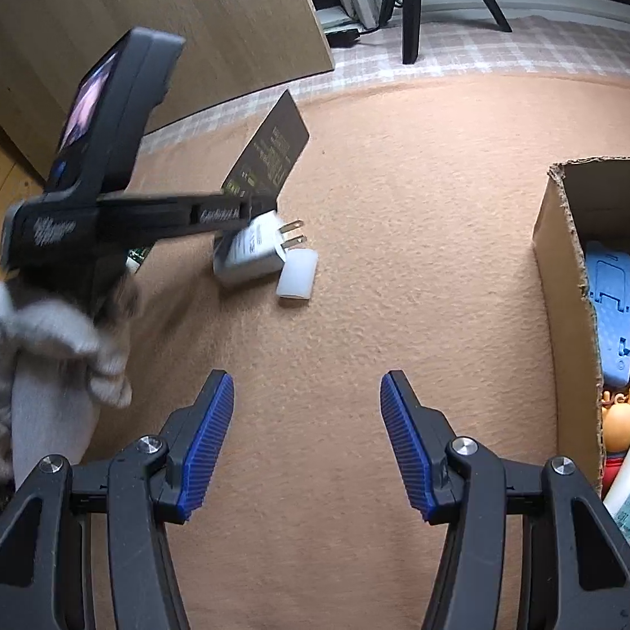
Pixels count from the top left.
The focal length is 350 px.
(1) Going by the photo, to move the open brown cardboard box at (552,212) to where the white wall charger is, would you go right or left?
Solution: Left
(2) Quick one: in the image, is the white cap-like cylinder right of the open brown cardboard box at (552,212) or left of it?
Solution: Left
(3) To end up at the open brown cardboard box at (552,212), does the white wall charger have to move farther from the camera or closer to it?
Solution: Closer
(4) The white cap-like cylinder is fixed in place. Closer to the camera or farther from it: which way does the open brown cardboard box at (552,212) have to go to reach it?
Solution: Farther
